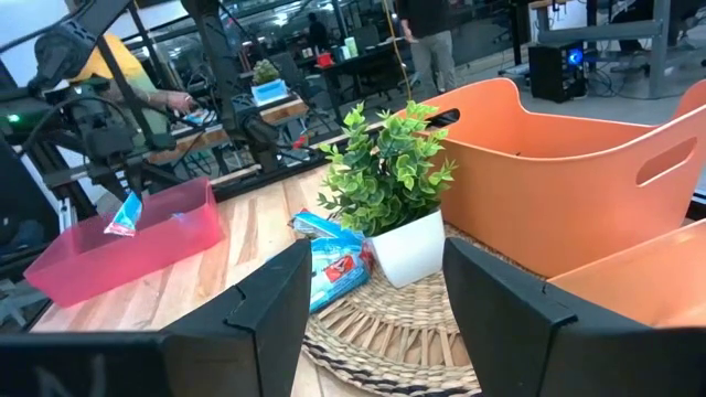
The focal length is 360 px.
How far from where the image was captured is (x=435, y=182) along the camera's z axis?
11.68 inches

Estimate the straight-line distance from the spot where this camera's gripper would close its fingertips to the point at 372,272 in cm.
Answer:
27.1

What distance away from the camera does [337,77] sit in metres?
4.426

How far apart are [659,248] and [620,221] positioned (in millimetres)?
66

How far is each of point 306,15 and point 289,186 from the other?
388.0cm

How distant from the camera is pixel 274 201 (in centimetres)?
65.3

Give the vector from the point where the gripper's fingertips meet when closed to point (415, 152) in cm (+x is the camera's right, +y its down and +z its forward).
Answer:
(3.9, -5.3, 16.9)

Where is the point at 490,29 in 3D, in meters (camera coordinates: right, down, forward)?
(1.975, -2.384, 5.072)

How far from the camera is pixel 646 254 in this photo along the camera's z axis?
19.2 cm

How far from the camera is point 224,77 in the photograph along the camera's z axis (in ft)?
2.185

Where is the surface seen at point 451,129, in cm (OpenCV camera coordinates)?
(13.5, -9.1, 48.4)

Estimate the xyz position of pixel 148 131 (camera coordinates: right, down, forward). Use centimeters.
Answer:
(-99.6, -32.0, 175.2)

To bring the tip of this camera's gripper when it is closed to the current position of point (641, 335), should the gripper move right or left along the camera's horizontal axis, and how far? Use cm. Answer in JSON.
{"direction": "right", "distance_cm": 2.6}

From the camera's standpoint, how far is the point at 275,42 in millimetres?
4105

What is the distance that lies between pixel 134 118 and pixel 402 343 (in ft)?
6.198

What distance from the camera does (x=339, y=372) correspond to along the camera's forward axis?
0.274 metres

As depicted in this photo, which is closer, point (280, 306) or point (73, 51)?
point (280, 306)

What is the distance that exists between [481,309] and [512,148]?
1.470ft

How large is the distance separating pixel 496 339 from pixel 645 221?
271mm

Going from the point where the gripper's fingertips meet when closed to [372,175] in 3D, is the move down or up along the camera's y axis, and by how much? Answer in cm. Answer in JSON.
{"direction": "up", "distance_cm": 3.5}

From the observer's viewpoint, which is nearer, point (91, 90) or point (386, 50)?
point (91, 90)

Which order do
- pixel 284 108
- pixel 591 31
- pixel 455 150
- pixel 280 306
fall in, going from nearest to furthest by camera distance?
pixel 280 306 < pixel 455 150 < pixel 284 108 < pixel 591 31

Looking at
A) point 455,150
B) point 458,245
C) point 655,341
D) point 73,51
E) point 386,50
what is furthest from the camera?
point 386,50

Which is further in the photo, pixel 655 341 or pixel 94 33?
pixel 94 33

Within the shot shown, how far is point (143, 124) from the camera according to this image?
1.721m

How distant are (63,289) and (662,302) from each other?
65.2cm

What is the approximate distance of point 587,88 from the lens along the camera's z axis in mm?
3178
